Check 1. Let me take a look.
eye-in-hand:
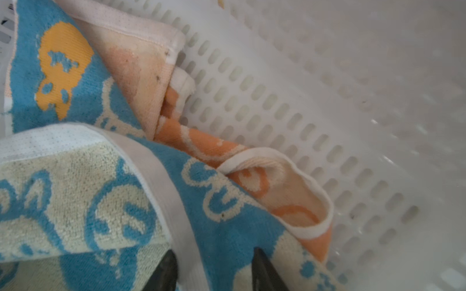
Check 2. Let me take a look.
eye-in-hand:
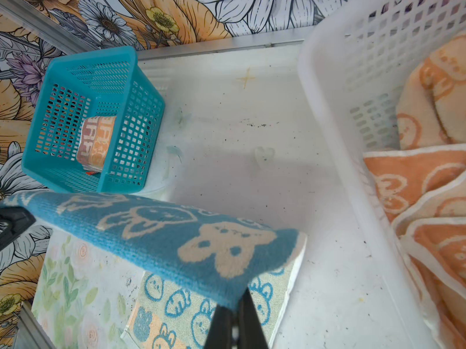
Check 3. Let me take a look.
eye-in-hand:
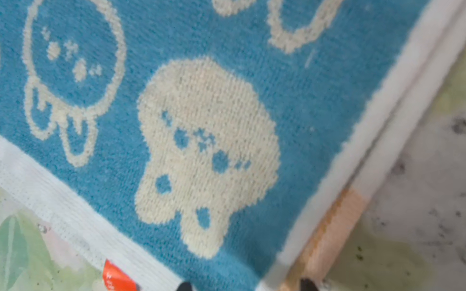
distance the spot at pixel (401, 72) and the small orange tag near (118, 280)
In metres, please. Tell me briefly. roughly 0.140 m
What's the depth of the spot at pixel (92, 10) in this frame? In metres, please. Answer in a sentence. It's roughly 0.106 m from the lens.
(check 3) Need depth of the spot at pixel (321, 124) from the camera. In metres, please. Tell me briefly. Somewhere near 0.092 m.
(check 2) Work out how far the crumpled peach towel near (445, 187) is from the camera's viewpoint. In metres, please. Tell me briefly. Depth: 0.191 m.
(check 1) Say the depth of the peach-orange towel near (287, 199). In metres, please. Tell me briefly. About 0.119 m.
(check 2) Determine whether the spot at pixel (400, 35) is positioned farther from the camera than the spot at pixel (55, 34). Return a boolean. False
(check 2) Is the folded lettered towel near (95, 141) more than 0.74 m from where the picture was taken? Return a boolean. False
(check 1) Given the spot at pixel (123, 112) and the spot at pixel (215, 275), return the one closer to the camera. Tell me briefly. Should be the spot at pixel (215, 275).
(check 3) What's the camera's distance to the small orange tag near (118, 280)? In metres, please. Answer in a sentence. The camera is 0.153 m from the small orange tag near (118, 280).
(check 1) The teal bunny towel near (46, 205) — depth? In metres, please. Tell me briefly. 0.093 m from the camera.
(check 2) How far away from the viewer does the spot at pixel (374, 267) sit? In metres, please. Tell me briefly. Roughly 0.223 m from the viewpoint.
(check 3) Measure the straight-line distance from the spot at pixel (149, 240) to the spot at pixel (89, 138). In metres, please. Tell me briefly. Just about 0.044 m.
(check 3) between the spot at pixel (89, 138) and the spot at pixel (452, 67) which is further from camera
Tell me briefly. The spot at pixel (89, 138).
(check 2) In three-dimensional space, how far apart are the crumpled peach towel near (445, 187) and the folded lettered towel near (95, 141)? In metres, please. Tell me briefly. Best guess: 0.634 m.
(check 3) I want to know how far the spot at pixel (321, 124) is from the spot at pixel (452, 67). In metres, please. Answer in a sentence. My estimate is 0.035 m.
